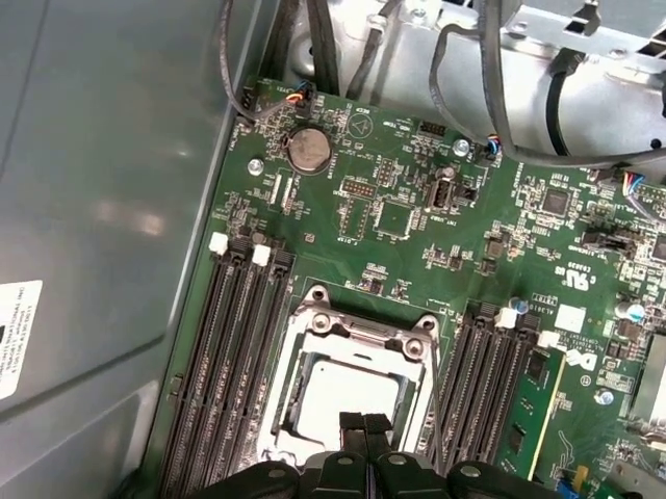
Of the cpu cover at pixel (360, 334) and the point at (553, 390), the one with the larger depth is the cpu cover at pixel (360, 334).
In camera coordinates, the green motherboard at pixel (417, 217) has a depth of 7.9 in.
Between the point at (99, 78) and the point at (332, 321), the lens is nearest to the point at (99, 78).
